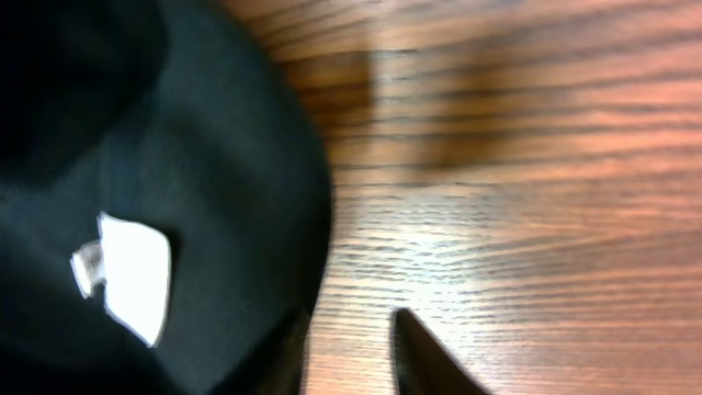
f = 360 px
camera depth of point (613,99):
10.0 centimetres
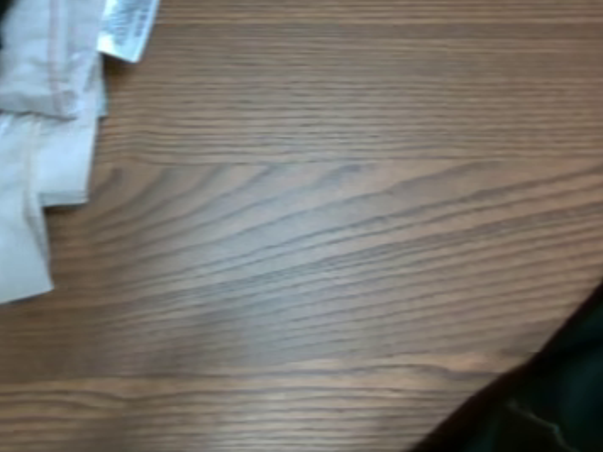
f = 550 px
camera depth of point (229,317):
32.3 centimetres
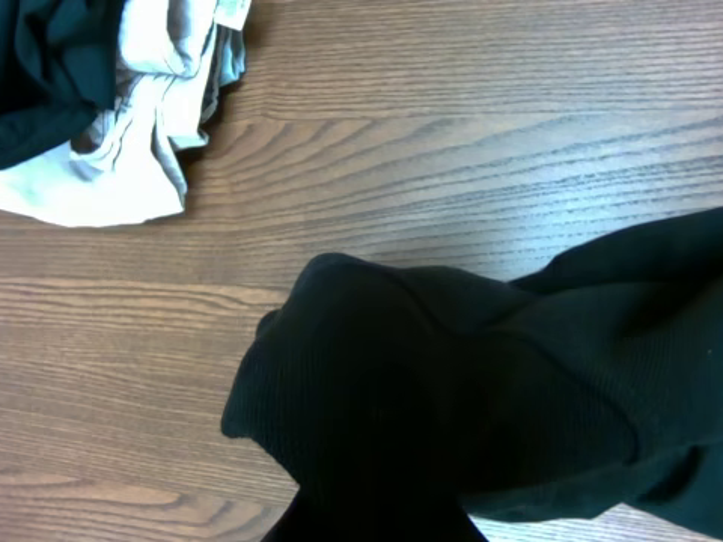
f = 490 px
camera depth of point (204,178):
37.8 centimetres
